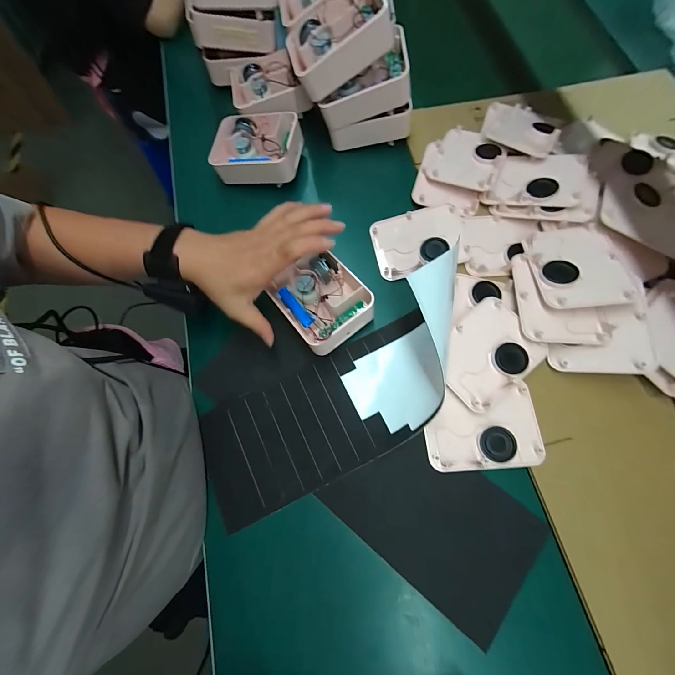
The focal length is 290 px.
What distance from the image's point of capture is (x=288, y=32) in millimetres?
396

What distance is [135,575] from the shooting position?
0.265 m

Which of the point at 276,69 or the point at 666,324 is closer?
the point at 666,324

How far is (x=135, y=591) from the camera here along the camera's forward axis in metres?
0.269

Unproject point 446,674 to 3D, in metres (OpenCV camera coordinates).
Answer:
(0.107, 0.333, 0.291)

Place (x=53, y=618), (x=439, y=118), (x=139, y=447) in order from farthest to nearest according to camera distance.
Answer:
(x=439, y=118), (x=139, y=447), (x=53, y=618)

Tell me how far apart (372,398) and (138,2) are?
82.8cm

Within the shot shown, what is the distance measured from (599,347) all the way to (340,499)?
348mm

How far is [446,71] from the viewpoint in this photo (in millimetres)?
818

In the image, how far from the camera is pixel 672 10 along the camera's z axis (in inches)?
21.00

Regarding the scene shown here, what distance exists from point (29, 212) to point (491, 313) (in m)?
0.511

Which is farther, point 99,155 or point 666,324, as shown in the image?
point 99,155

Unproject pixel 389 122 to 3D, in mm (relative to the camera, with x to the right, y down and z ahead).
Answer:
(77, -316, 434)

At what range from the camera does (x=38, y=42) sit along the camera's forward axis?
1211mm

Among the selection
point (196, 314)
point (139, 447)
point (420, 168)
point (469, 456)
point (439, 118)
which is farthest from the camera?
point (439, 118)

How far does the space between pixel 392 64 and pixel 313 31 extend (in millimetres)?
115

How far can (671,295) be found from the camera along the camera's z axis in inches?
13.92

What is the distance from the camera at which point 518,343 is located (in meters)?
0.355

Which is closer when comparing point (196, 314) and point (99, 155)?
point (196, 314)

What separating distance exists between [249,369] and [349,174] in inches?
14.39

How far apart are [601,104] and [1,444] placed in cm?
91.0

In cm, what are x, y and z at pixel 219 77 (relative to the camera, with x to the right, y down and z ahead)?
(-20.2, -44.6, 50.7)

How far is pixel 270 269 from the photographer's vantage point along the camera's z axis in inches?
12.08
